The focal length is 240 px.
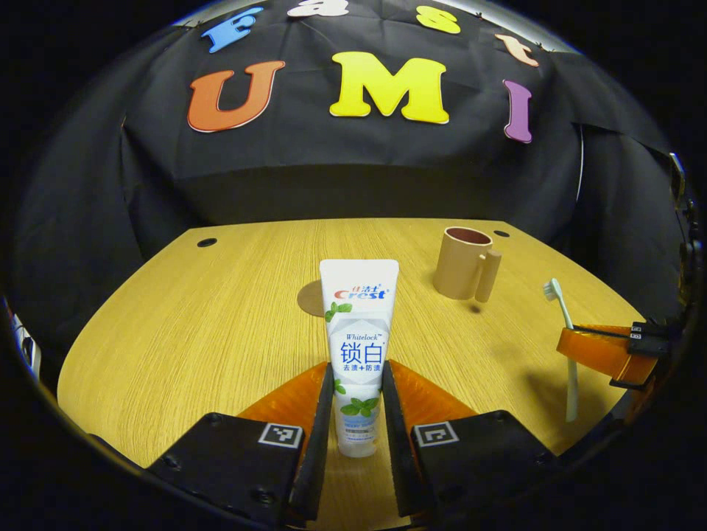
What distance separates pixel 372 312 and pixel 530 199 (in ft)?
2.99

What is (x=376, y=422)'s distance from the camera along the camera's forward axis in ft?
0.43

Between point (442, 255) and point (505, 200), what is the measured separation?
0.59 meters

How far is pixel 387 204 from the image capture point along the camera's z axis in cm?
65.5

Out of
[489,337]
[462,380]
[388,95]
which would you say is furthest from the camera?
[388,95]

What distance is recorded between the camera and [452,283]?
0.33 metres

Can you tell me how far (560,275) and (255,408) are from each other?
2.139ft

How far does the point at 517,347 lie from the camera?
23.8 cm

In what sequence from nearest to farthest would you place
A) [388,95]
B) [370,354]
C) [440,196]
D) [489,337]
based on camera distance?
[370,354]
[489,337]
[388,95]
[440,196]

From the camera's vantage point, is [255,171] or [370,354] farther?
[255,171]

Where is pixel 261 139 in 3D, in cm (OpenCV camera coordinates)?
(-24.0, -37.4, 50.2)

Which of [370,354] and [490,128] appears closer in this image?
[370,354]

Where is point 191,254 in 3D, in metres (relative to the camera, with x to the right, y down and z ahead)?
(-0.392, -0.032, 0.475)

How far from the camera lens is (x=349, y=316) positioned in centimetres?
11.1

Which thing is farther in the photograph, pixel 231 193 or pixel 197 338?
pixel 231 193

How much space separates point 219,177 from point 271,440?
66.5 cm

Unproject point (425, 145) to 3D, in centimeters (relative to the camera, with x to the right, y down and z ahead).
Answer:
(20.3, -39.1, 57.3)

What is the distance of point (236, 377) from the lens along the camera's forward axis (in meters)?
0.20

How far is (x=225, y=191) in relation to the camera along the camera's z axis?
1.810 ft

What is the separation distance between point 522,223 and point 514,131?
39.6 centimetres

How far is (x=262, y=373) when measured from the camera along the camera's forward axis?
21.6 cm

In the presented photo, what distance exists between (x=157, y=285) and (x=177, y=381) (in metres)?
0.28

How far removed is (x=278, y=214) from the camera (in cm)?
62.1
